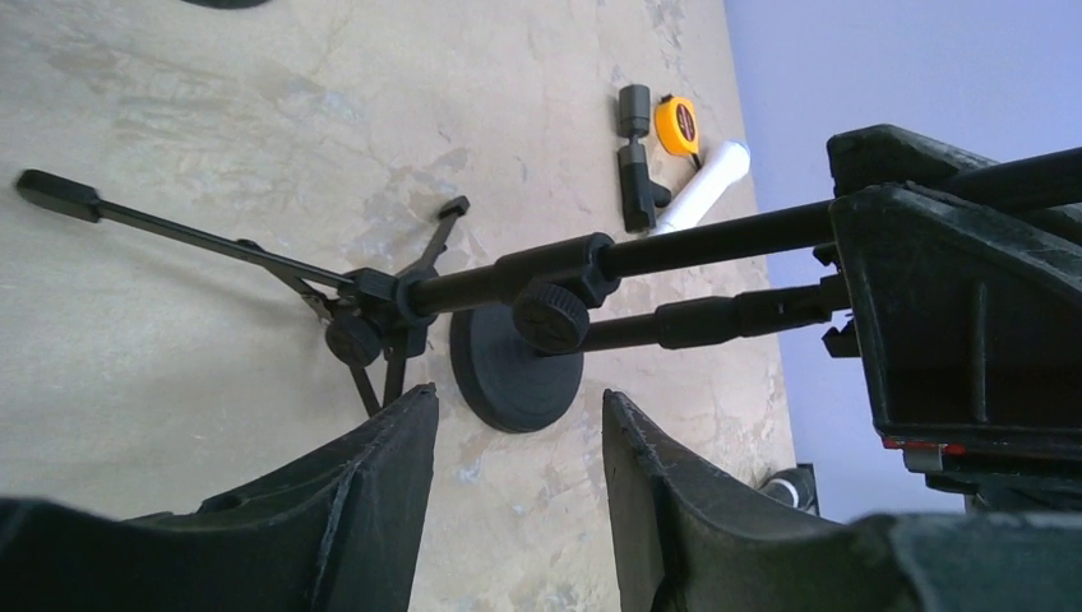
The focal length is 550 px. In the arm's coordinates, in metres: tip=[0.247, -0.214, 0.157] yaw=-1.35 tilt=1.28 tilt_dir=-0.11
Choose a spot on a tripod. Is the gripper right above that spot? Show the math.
Tripod: at (519, 300)
Going straight down, the gripper lands at: (284, 427)
Gap right in the picture ≈ -0.001 m
Gap up in the picture ≈ 0.029 m
Picture right, in the arm's axes = (cos(yaw), sin(yaw)) = (cos(-1.35), sin(-1.35)) = (0.219, -0.976)
Picture up, in the arm's axes = (-sin(yaw), cos(yaw)) = (0.976, 0.219)
Move = gap right × picture right + gap up × picture up = -0.001 × (0.219, -0.976) + 0.029 × (0.976, 0.219) = (0.028, 0.007) m
Target = tip + move = (0.247, -0.214) + (0.028, 0.007) = (0.275, -0.207) m
Distance to move = √(0.028² + 0.007²) = 0.029 m
Lined up (within 0.02 m)? 0.029 ≥ 0.02, so no
